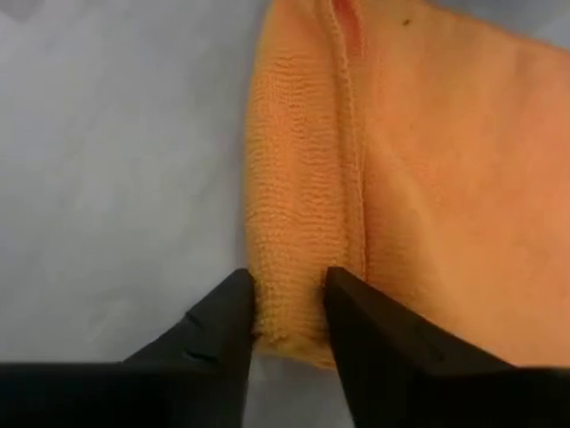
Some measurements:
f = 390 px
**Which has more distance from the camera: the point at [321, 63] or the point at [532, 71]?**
The point at [532, 71].

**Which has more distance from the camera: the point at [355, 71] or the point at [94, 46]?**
The point at [355, 71].

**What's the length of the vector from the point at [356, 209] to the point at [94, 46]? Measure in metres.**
roughly 0.093 m

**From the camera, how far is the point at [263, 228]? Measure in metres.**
0.105 m.

